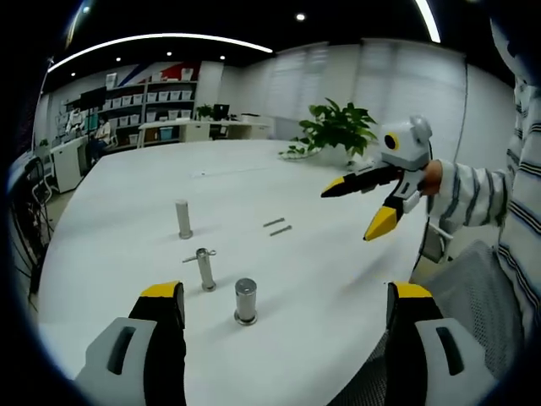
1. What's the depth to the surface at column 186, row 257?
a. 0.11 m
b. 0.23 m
b. 0.23 m
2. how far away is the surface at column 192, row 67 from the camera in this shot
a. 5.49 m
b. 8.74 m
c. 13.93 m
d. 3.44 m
d. 3.44 m
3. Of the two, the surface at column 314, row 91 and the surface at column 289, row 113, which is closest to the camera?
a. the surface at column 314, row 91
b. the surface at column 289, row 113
a. the surface at column 314, row 91
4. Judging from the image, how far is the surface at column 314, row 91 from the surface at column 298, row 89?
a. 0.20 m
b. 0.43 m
b. 0.43 m
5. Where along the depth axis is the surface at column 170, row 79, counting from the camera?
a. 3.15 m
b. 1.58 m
a. 3.15 m
